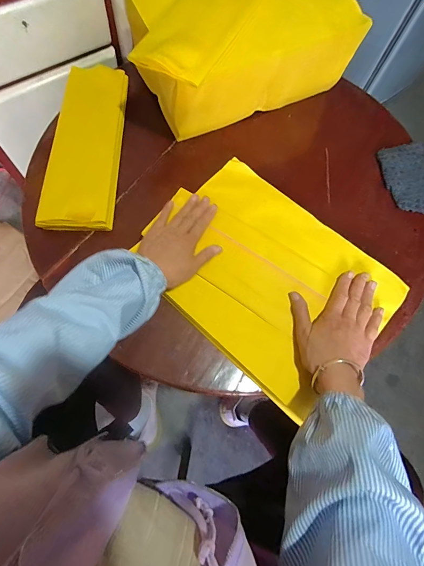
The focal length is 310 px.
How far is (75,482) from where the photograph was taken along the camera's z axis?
24.0cm

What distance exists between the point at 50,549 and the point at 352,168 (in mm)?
693

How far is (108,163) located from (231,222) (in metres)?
0.242

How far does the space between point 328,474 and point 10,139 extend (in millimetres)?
895

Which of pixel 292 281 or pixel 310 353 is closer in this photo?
pixel 310 353

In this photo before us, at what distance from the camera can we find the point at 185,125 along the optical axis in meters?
0.567

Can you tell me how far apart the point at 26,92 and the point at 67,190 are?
33.6 cm

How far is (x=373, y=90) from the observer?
121.3cm

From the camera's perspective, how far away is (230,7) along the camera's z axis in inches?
18.93

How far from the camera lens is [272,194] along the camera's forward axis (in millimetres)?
542

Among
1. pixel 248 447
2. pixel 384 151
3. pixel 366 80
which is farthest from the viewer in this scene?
pixel 366 80

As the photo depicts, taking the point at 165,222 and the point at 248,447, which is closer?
the point at 165,222

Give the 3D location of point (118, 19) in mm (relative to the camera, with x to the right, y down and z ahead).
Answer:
(-206, -580, 630)

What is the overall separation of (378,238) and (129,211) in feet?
1.481

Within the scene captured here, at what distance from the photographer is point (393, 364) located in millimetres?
1124

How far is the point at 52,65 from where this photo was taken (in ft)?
2.036

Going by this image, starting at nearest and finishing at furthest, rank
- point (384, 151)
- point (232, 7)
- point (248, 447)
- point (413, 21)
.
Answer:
point (232, 7) < point (384, 151) < point (248, 447) < point (413, 21)

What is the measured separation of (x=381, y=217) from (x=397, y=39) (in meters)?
0.891

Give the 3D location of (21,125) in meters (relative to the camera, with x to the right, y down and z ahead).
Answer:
(-0.460, -0.381, 0.692)

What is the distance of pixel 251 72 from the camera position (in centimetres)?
50.7

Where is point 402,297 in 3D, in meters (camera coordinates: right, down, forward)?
(0.291, 0.019, 0.510)

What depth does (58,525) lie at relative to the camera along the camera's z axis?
0.206 m

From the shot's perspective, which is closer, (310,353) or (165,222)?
(310,353)
